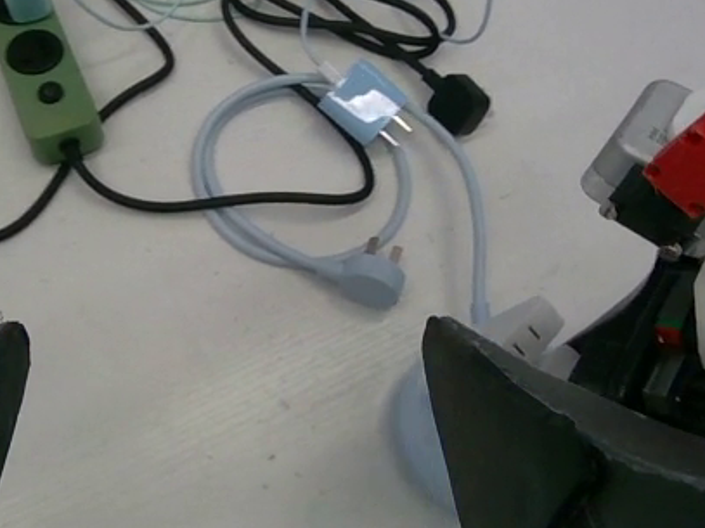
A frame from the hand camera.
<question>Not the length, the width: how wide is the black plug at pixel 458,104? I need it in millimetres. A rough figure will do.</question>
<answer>34 mm.</answer>
